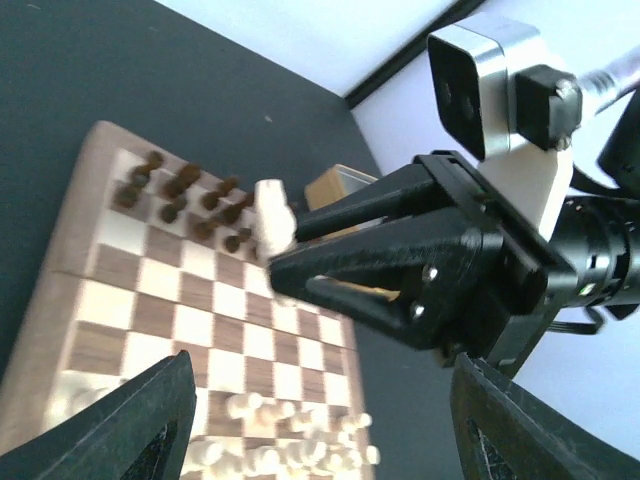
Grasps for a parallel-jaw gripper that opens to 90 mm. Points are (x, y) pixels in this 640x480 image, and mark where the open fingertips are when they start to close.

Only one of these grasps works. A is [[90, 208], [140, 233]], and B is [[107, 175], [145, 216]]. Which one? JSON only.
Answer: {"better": "B", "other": "misses"}

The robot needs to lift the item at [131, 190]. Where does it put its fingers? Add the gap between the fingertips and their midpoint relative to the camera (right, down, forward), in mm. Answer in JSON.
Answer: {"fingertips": [[113, 187], [145, 202]], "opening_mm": 25, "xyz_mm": [-143, -36, 292]}

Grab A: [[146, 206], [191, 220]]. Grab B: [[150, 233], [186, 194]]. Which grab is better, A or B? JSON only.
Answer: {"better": "A", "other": "blocked"}

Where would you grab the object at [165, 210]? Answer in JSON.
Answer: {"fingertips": [[151, 196], [186, 228]]}

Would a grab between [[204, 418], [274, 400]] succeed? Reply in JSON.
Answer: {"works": false, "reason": "blocked"}

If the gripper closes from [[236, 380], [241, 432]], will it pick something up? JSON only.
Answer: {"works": true}

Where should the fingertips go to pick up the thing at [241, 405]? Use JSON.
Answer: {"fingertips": [[236, 380], [246, 432]]}

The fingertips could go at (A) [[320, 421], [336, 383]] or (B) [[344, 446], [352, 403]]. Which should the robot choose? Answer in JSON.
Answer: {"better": "B", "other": "misses"}

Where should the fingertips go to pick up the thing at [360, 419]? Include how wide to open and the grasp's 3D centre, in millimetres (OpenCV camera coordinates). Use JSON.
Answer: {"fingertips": [[345, 440], [351, 408]], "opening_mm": 31, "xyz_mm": [24, 162, 350]}

